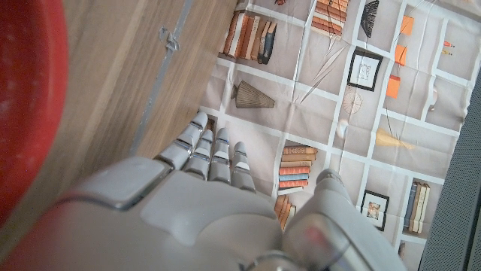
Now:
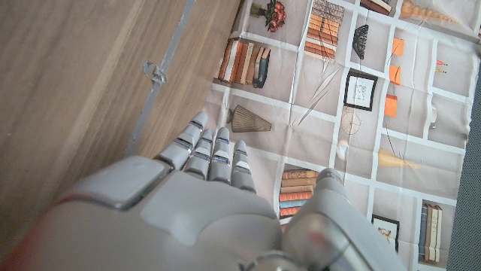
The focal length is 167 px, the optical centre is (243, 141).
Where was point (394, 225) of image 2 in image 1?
[385, 200]
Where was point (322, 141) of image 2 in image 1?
[323, 119]
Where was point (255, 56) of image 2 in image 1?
[261, 31]
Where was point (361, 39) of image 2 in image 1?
[370, 16]
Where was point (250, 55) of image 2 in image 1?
[256, 29]
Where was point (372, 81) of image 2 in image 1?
[377, 61]
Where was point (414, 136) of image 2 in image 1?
[412, 118]
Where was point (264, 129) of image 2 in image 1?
[268, 105]
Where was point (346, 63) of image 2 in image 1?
[353, 41]
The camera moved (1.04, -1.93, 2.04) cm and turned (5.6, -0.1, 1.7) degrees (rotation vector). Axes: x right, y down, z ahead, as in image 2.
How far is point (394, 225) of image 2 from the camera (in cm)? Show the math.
In image 1: (385, 200)
Lens distortion: small, but non-square pixels can throw off triangulation
Depth ≈ 51.4 cm
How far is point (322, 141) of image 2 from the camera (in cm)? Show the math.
In image 1: (323, 119)
Lens distortion: small
Without the rotation = (323, 119) rotated by (-5.6, 0.1, -1.7) degrees = (322, 133)
Shift in y = 133 − 141 = -8 px, too small to triangulate
Depth ≈ 51.2 cm
